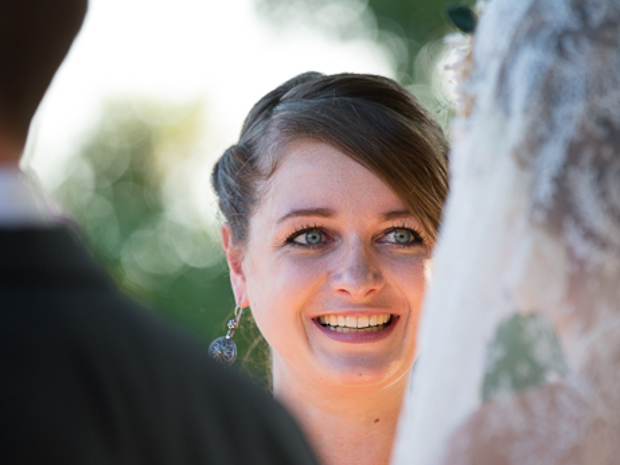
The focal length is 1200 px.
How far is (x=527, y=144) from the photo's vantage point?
2.05 meters

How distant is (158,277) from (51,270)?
341 inches

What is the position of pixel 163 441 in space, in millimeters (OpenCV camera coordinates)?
(-155, 223, 1284)

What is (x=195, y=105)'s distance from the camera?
13.2 meters

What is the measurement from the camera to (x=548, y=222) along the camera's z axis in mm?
1999

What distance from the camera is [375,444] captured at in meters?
3.45

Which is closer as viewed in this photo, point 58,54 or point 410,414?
point 58,54

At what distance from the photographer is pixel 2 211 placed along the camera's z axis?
1.31 meters

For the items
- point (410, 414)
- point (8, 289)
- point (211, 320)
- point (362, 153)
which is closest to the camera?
point (8, 289)

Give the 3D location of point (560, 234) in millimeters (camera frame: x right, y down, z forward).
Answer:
(420, 3, 1993)

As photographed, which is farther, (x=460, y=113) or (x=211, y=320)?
(x=211, y=320)

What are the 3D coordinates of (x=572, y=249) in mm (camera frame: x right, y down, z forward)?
(438, 28, 1980)

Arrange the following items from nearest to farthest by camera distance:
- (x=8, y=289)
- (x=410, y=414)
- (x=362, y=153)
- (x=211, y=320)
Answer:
1. (x=8, y=289)
2. (x=410, y=414)
3. (x=362, y=153)
4. (x=211, y=320)

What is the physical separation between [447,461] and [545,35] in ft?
2.50

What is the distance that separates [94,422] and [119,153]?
1149 centimetres

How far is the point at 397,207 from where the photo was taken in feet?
10.8

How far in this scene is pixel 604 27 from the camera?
2078mm

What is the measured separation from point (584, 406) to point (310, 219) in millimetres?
1540

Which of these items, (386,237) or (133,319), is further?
(386,237)

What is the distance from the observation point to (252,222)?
11.5 feet

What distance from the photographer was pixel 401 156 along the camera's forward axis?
331cm

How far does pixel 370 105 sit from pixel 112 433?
7.54 feet

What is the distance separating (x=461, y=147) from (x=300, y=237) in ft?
4.09
